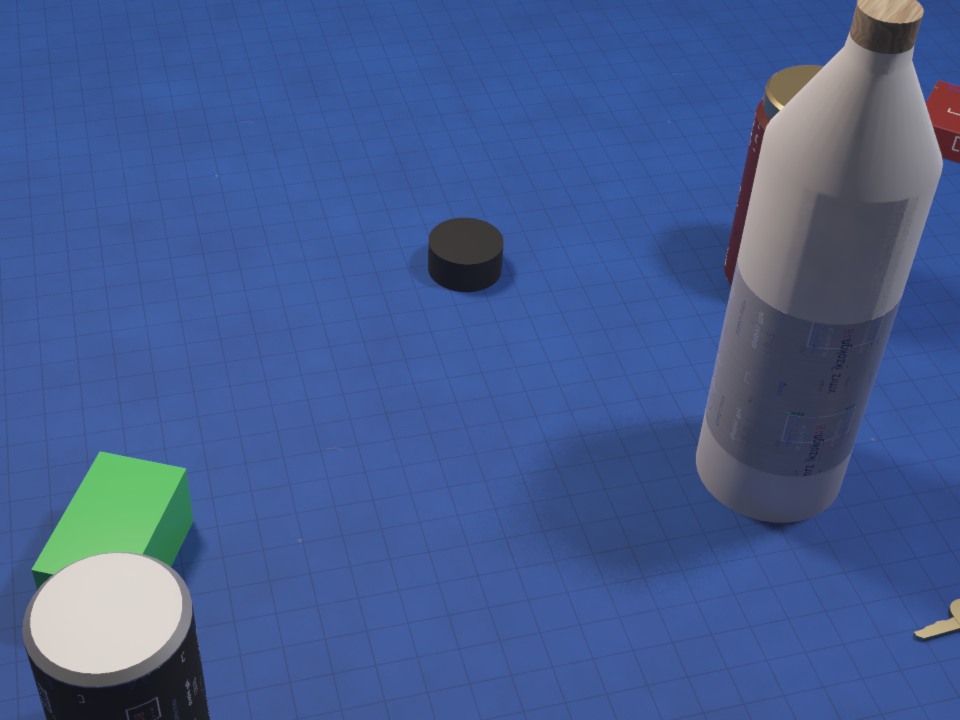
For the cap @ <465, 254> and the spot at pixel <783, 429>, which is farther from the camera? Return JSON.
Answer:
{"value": "cap @ <465, 254>"}
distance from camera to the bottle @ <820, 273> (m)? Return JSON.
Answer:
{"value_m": 0.709}
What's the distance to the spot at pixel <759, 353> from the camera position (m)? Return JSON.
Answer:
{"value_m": 0.760}
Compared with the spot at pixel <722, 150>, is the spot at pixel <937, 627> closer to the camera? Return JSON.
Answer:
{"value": true}
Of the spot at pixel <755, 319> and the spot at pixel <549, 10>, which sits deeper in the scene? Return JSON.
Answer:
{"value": "spot at pixel <549, 10>"}
